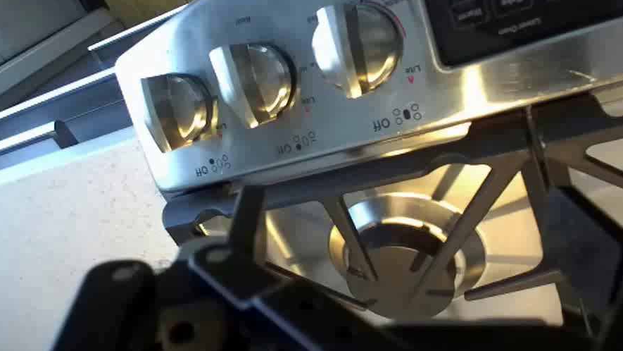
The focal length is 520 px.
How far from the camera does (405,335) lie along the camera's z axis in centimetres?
9.7

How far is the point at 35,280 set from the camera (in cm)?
59.8

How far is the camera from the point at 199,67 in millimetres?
348

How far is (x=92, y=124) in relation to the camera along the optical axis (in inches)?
22.05

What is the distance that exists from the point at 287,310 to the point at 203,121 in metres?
0.271

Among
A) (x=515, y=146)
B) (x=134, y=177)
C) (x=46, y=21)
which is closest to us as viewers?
(x=515, y=146)

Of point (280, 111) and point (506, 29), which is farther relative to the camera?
point (280, 111)

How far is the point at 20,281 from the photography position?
1.986ft

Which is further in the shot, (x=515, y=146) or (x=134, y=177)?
(x=134, y=177)

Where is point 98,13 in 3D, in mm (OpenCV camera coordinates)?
(-832, -633, 1977)

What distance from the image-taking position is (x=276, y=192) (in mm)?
375

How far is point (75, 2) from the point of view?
1.981 meters

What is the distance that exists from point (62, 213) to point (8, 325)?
0.270 metres

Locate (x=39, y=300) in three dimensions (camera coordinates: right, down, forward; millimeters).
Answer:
(-325, 149, 621)

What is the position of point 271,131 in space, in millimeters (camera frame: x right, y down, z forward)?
(-27, -30, 344)

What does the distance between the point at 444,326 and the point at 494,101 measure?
0.212 metres

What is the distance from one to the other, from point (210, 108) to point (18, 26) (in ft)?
5.959

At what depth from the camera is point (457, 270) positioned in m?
0.397

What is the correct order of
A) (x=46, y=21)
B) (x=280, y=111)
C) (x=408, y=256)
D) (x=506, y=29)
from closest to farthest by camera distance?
1. (x=506, y=29)
2. (x=280, y=111)
3. (x=408, y=256)
4. (x=46, y=21)

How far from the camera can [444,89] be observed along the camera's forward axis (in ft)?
0.955

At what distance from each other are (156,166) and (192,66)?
0.290ft

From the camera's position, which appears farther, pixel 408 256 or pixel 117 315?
pixel 408 256

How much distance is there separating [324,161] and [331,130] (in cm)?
2.6
